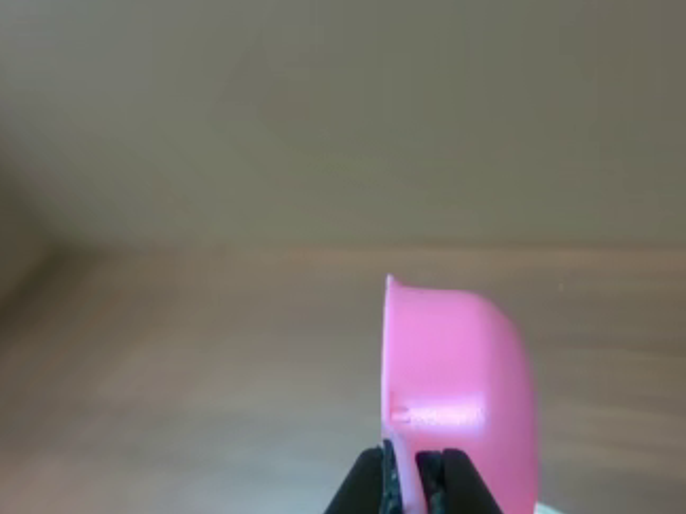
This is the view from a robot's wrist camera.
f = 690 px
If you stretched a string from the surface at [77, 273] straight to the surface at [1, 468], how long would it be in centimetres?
28.7
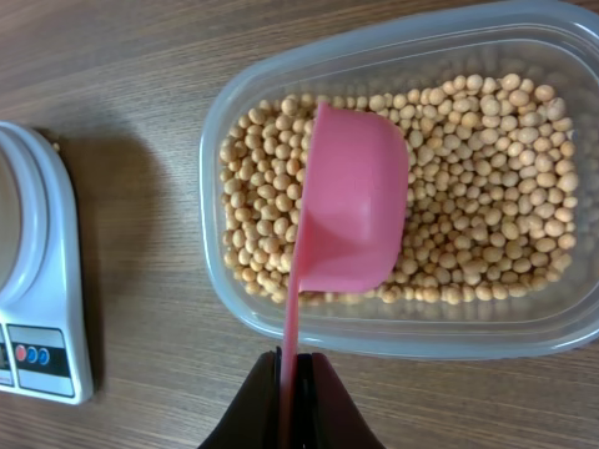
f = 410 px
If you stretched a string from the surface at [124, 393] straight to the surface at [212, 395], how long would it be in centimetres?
8.1
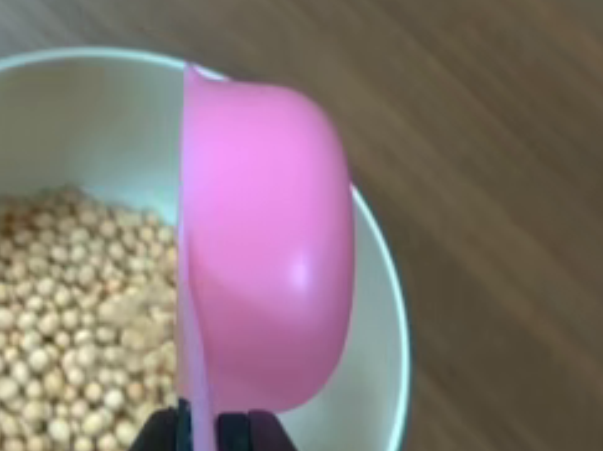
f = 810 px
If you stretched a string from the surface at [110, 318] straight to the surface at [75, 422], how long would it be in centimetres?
3.5
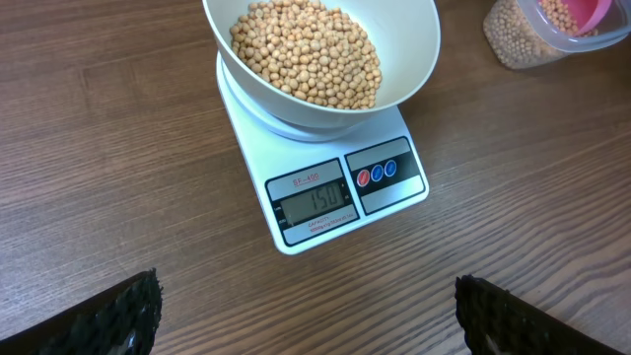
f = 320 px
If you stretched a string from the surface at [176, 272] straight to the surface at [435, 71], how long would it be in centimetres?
32.8
